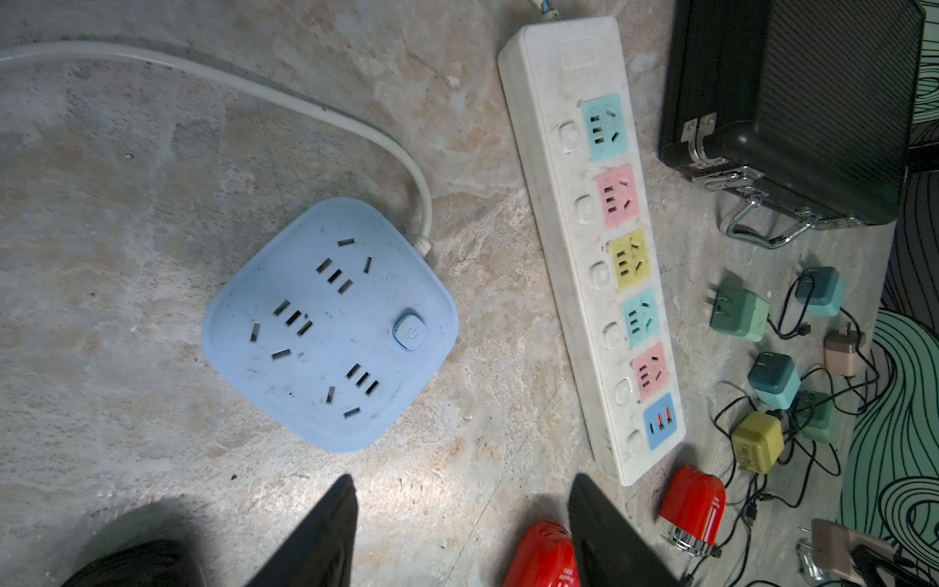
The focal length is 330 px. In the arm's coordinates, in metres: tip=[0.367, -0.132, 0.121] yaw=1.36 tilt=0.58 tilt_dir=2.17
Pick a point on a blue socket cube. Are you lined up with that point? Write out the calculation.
Blue socket cube: at (330, 325)
Spot straight below the gripper: (398, 395)
Offset right in the picture ≈ -0.031 m
Offset up in the picture ≈ 0.035 m
Picture right, in the arm's axes = (cos(yaw), sin(yaw)) = (cos(1.36), sin(1.36)) = (0.209, 0.978)
Picture up, in the arm's axes = (-sin(yaw), cos(yaw)) = (-0.978, 0.209)
Move = offset right * picture right + offset up * picture up = -0.031 * (0.209, 0.978) + 0.035 * (-0.978, 0.209) = (-0.041, -0.023) m
Goal = tip + move = (0.367, -0.132) + (-0.041, -0.023) = (0.326, -0.155) m
Length of the move = sqrt((-0.041)^2 + (-0.023)^2) = 0.047 m
Lined up (within 0.02 m)? 0.047 >= 0.02, so no
